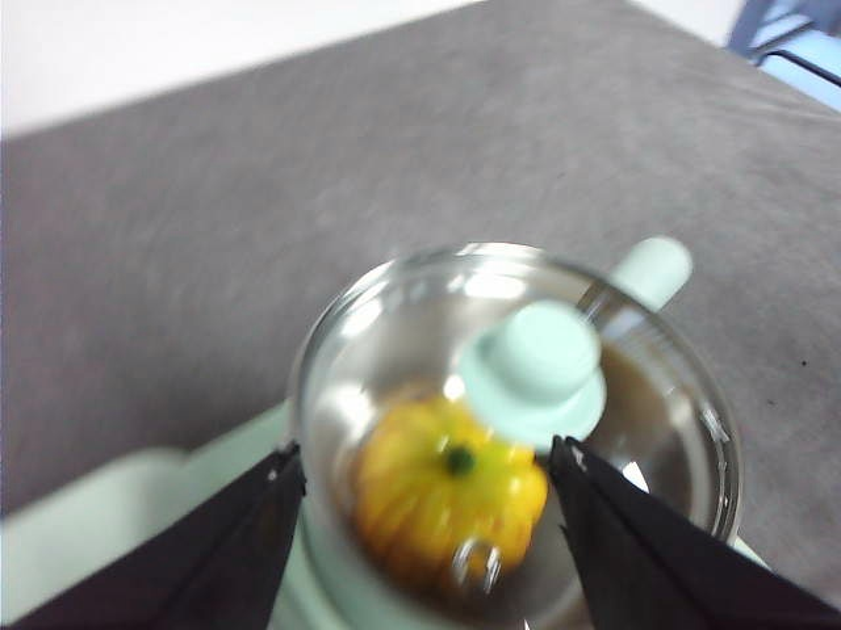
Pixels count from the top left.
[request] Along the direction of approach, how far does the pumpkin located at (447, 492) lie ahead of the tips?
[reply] 77 mm.
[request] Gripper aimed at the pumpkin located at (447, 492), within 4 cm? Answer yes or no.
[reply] No.
